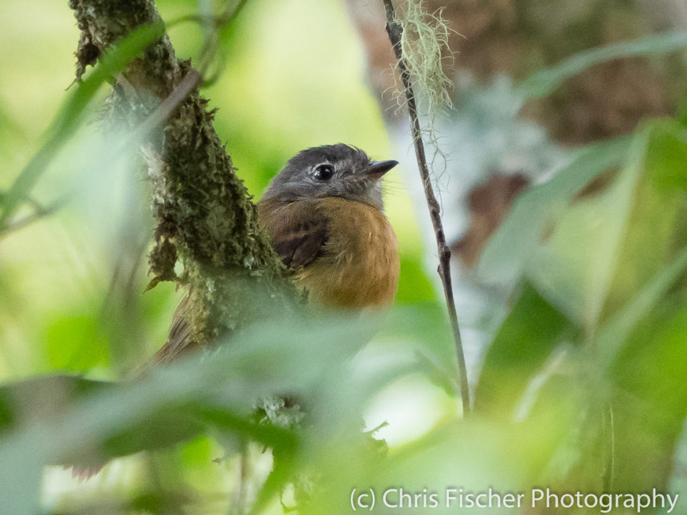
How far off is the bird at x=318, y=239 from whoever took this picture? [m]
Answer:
0.304 m
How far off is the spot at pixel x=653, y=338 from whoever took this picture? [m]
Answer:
0.170 m
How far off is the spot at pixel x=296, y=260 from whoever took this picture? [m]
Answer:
0.297 m
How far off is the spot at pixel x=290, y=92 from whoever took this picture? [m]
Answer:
0.428 m
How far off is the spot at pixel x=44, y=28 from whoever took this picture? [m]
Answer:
0.317 m
